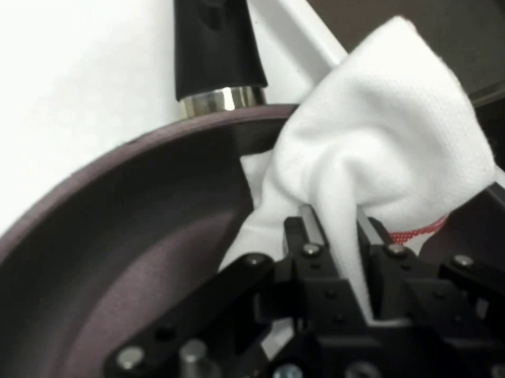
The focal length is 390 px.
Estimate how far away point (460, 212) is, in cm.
21.3
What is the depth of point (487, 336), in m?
0.085
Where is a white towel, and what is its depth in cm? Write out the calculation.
Location: (382, 148)
Edge pixels: (289, 120), (412, 230)
Span in pixels = √((412 - 289)² + (230 - 120)²) = 165 px
Physical span ≈ 7.3 cm
Depth = focal length × physical span / span in pixels = 390 × 7.3 / 165 = 17.3 cm
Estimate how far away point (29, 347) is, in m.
0.177
